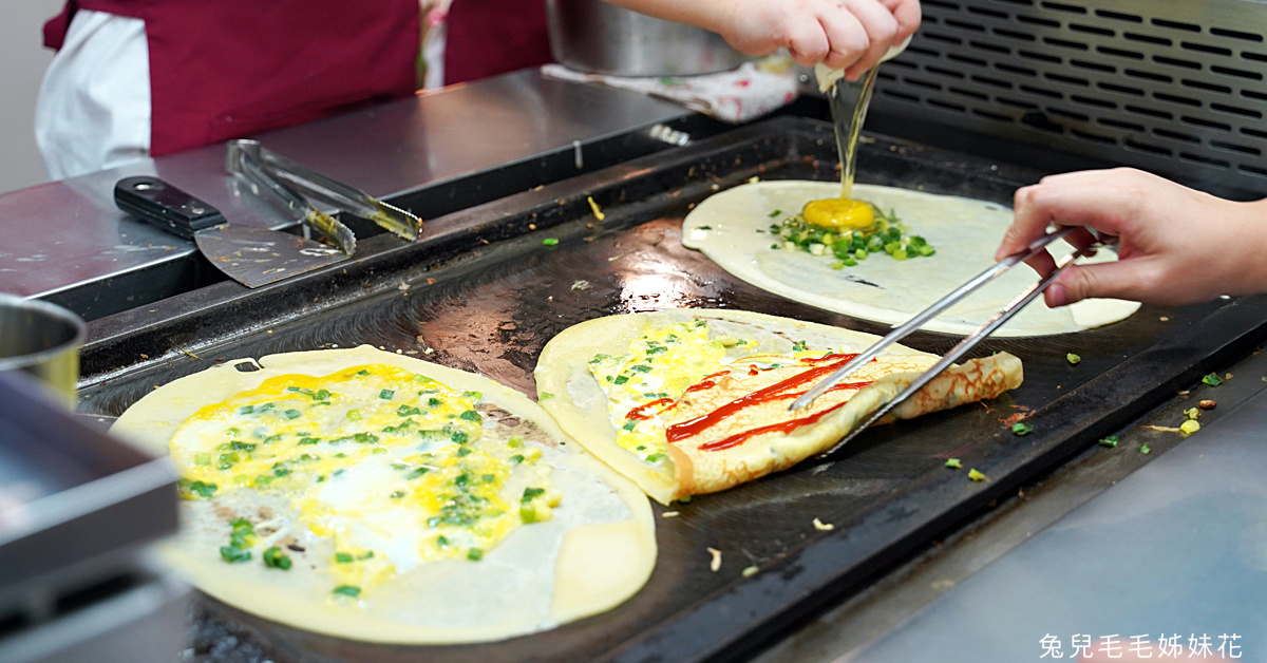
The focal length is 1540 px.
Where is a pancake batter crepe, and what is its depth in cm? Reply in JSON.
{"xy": [388, 498], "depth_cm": 72.3}
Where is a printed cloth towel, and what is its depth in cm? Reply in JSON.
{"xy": [708, 88], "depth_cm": 124.5}
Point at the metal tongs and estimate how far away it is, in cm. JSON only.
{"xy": [965, 341], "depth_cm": 76.5}
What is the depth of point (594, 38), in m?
1.27
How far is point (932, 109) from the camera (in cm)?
117.7
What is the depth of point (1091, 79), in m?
1.07
